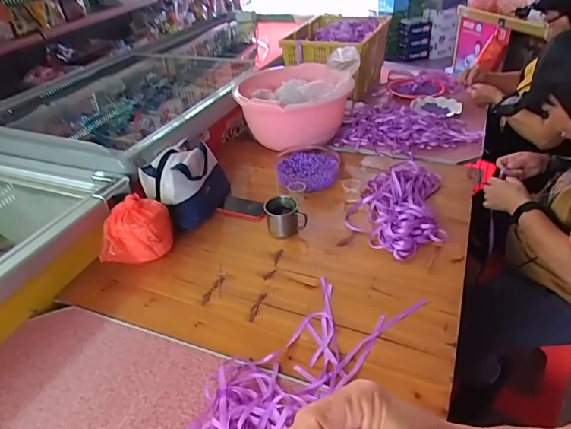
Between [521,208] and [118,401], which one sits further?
[521,208]

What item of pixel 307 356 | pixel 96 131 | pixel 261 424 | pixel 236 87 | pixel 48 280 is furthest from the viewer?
pixel 96 131

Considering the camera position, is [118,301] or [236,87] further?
[236,87]

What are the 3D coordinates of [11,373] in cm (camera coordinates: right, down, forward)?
(-50.1, 29.1, 77.6)

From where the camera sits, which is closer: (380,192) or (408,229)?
(408,229)

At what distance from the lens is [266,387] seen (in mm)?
724

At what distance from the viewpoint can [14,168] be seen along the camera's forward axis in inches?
48.50

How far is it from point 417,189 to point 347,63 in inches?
20.25

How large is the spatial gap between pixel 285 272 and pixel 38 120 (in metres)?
1.278

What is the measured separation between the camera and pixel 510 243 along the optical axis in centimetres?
108.1

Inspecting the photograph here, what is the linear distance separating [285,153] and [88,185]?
0.584m

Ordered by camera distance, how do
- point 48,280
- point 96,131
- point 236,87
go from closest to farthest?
1. point 48,280
2. point 236,87
3. point 96,131

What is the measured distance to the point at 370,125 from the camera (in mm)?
1454

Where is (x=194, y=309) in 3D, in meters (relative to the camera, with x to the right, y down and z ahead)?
(-0.188, 0.198, 0.880)

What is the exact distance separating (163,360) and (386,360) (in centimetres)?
40.7

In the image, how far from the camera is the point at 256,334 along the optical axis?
2.695 feet

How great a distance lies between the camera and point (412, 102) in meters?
1.544

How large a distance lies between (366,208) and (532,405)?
2.453 ft

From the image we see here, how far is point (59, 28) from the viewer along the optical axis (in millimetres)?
2463

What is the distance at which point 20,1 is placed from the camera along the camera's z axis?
7.425ft

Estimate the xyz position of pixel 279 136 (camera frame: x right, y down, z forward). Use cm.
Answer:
(-2.0, -24.5, 133.3)

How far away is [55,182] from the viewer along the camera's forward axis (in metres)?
1.169

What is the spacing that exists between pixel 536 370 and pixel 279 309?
0.795 meters
